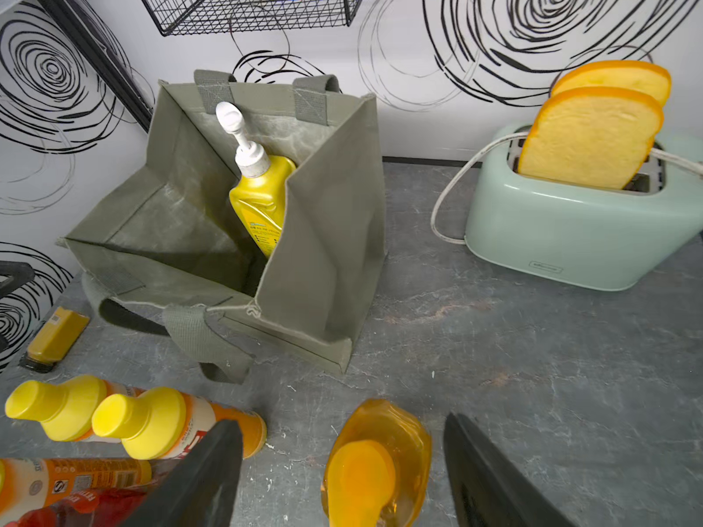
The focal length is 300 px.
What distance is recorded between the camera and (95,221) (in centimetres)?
28.0

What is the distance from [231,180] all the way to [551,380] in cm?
49.7

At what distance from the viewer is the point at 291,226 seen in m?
0.237

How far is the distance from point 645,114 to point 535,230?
5.45 inches

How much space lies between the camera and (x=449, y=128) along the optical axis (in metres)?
0.581

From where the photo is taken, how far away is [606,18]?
396mm

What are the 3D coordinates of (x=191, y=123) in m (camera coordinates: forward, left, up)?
(0.347, 0.193, 0.157)

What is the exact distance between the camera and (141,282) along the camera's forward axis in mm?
285

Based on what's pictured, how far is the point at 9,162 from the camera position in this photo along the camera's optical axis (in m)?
0.557

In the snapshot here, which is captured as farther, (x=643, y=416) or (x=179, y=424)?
(x=643, y=416)

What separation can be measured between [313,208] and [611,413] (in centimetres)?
41.8

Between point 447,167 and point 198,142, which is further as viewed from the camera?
point 447,167

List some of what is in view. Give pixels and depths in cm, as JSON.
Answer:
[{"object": "amber pump bottle", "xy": [379, 452], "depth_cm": 16.0}, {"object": "small mustard block", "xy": [55, 340], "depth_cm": 51.3}, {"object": "mint toaster", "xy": [587, 236], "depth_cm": 35.4}, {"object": "big yellow white-pump bottle", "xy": [260, 200], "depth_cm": 34.2}, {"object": "grey-green shopping bag", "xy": [321, 255], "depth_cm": 30.7}]

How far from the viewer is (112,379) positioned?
494mm

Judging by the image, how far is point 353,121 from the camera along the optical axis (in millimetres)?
262

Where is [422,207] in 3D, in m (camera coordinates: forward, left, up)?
(0.559, -0.132, 0.098)

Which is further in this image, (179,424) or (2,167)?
(2,167)

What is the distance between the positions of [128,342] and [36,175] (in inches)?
16.00
